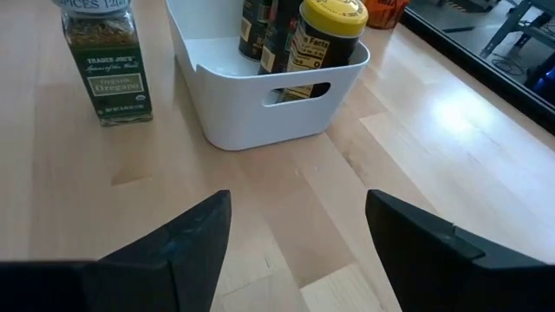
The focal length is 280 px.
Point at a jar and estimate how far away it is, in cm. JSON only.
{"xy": [105, 64], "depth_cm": 19.2}
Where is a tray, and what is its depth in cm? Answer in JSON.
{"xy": [261, 104], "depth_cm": 19.7}
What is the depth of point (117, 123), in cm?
23.7
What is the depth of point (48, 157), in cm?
21.1
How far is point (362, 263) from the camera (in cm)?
19.6
